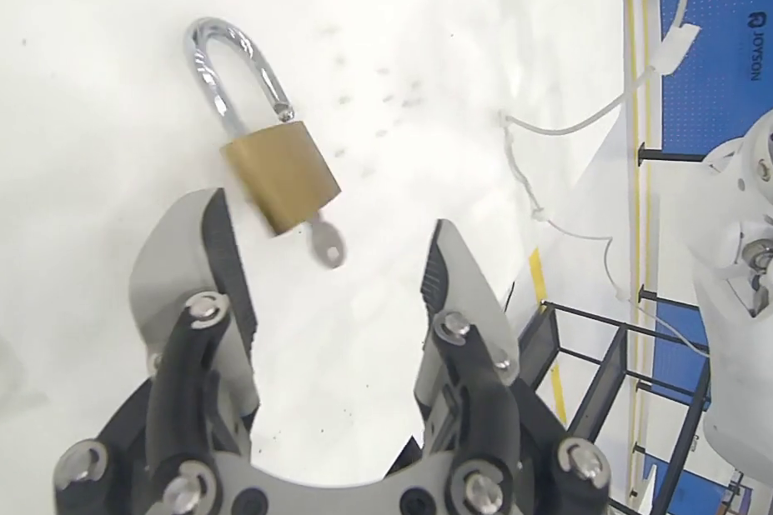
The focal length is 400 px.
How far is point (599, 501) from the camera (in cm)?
6.8
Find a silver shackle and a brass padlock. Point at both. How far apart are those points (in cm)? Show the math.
Silver shackle: pixel (209, 28), depth ~ 13.8 cm
Brass padlock: pixel (272, 157), depth ~ 14.7 cm
Offset in the image plane ~ 4.9 cm
Depth offset = 14.7 - 13.8 = 0.9 cm
Distance = sqrt(offset in the image plane**2 + depth offset**2) = sqrt(4.9**2 + 0.9**2) = 5.0 cm
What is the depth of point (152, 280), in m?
0.094
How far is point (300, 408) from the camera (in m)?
0.213
